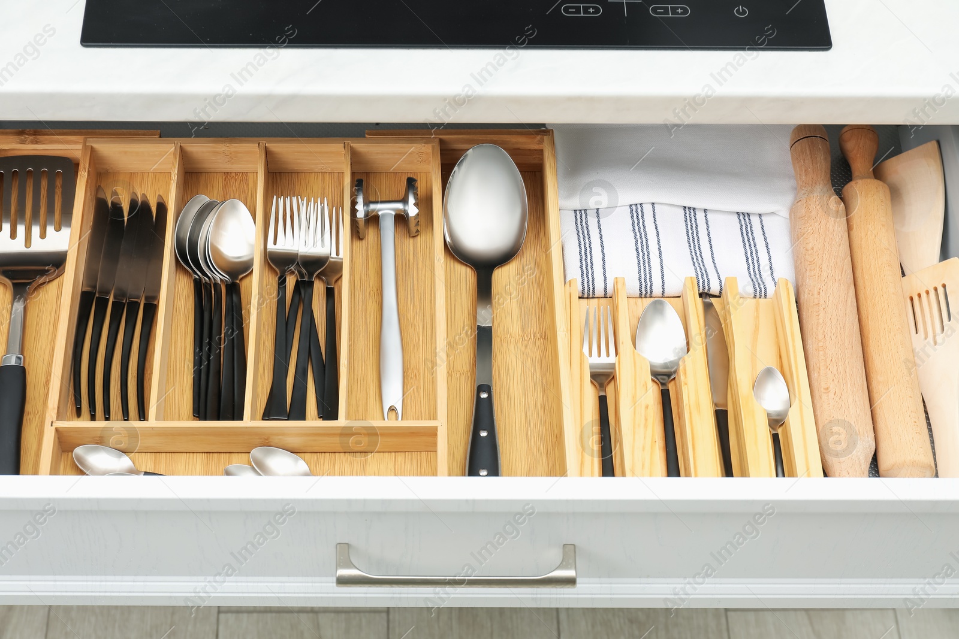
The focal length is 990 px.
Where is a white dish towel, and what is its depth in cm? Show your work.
Position in the image: (675, 207)
Endpoints: (560, 203), (789, 211)
Span in pixels = sqrt((789 - 560)^2 + (211 - 203)^2) = 229 px
True span: about 22.0 cm
Depth = focal length * true span / span in pixels = 990 * 22.0 / 229 = 95.1 cm
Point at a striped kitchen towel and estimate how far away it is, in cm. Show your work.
Position in the image: (674, 249)
Endpoints: (563, 247), (791, 253)
Span in pixels = sqrt((791 - 563)^2 + (253 - 247)^2) = 228 px
True span: about 21.4 cm
Depth = focal length * true span / span in pixels = 990 * 21.4 / 228 = 92.9 cm
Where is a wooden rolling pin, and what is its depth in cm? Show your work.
Position in the image: (882, 314)
Endpoints: (853, 124), (908, 475)
Span in pixels = sqrt((908 - 853)^2 + (475 - 124)^2) = 355 px
True span: about 30.4 cm
Depth = focal length * true span / span in pixels = 990 * 30.4 / 355 = 84.8 cm
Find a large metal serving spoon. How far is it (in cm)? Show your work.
Position in the image: (483, 248)
Endpoints: (483, 475), (486, 145)
Span in pixels = sqrt((486 - 483)^2 + (475 - 145)^2) = 330 px
True span: about 31.1 cm
Depth = focal length * true span / span in pixels = 990 * 31.1 / 330 = 93.3 cm
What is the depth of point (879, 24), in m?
0.800
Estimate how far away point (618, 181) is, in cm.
95.9
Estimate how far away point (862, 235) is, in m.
0.878
